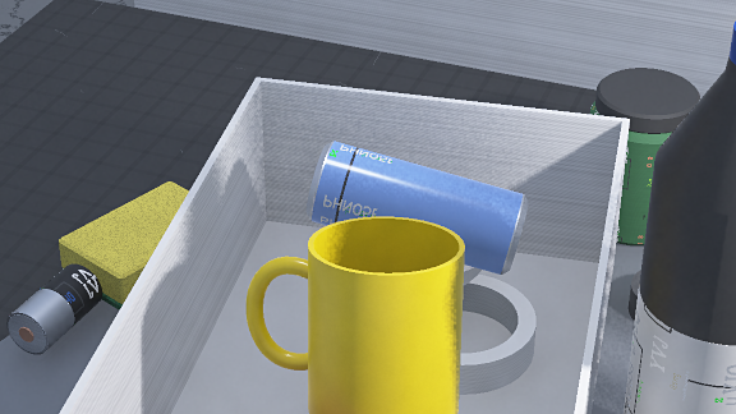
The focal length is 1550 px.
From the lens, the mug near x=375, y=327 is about 82.0 cm away.
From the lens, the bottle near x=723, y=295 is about 76.5 cm away.
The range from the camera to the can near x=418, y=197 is 96.1 cm.
